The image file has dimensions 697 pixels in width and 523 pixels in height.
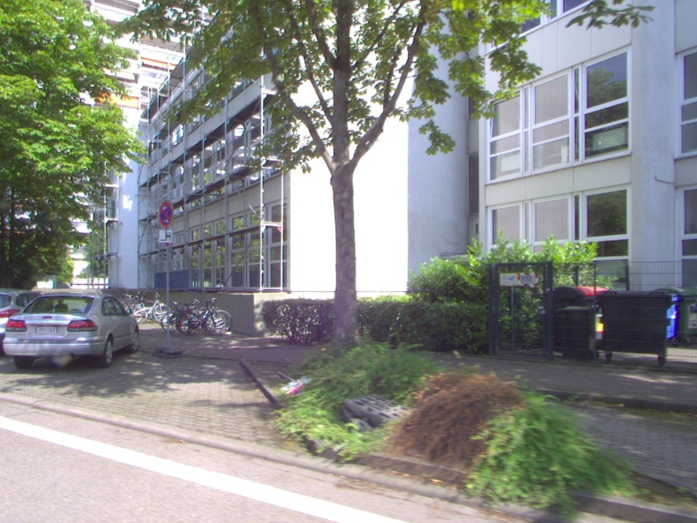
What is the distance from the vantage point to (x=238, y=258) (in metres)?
18.0

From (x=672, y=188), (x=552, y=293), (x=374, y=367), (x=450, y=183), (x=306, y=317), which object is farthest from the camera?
(x=450, y=183)

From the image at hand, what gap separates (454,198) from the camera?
20654 mm

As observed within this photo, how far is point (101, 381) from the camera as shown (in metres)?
8.24

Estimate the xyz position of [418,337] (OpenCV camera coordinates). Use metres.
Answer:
(1.58, 1.65, 11.88)

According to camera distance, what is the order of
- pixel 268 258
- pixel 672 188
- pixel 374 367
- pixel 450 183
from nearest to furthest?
pixel 374 367, pixel 672 188, pixel 268 258, pixel 450 183

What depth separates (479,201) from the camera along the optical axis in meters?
23.2

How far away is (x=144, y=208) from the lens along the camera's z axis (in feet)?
104

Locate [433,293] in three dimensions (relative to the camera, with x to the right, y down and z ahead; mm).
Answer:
(2044, 761, 12778)

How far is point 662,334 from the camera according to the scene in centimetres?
961

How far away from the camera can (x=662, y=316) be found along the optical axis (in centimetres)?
967

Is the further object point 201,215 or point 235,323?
point 201,215

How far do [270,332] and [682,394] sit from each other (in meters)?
11.0

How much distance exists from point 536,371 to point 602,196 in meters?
9.71

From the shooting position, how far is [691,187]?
15.3 metres

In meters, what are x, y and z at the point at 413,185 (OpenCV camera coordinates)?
(2.38, -2.67, 19.51)

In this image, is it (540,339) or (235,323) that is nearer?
(540,339)

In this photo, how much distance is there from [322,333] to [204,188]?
44.6ft

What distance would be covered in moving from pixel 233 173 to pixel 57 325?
12985 millimetres

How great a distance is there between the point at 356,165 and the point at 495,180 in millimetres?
12172

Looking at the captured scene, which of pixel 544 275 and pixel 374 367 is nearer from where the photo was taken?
pixel 374 367

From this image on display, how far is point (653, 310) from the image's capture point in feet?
31.9

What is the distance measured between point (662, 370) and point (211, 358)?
887cm
